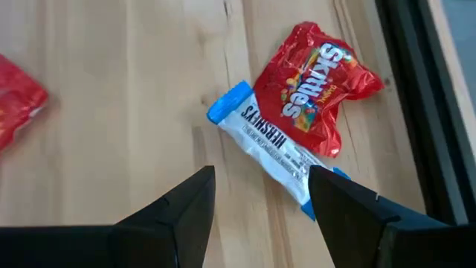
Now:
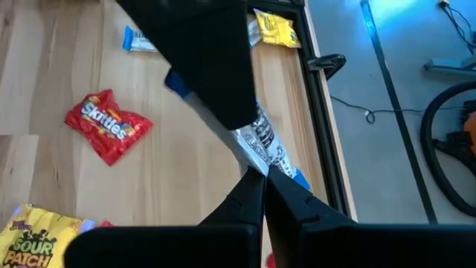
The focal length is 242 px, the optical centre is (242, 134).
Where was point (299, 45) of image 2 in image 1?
out of view
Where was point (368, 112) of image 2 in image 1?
out of view
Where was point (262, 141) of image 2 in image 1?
moved
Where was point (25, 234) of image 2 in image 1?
out of view
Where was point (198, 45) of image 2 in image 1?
moved
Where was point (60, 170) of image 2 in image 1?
out of view
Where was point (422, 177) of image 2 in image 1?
out of view
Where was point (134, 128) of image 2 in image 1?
out of view
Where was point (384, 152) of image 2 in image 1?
out of view
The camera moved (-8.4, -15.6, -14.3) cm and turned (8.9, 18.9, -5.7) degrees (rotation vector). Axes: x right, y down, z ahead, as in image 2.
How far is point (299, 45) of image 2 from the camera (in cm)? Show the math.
Same point in image 1: out of view, so can't triangulate
Estimated depth ~ 41.6 cm
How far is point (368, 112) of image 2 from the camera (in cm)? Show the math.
Same point in image 1: out of view, so can't triangulate
Estimated depth ~ 161.0 cm
